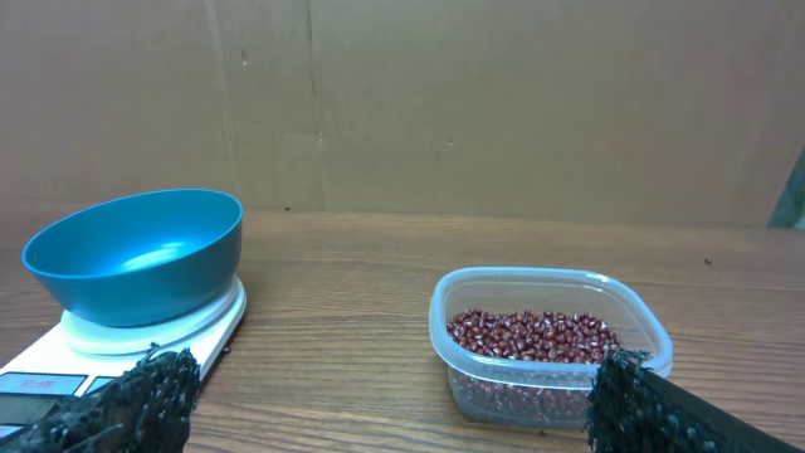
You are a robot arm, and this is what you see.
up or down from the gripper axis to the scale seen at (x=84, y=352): down
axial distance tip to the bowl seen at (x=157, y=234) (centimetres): 30.9
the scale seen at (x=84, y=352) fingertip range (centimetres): 34.2
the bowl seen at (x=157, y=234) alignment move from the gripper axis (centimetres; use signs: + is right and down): [-25.5, 11.5]
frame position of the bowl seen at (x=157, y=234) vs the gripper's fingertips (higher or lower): higher
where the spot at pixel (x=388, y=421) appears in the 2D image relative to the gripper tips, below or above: below
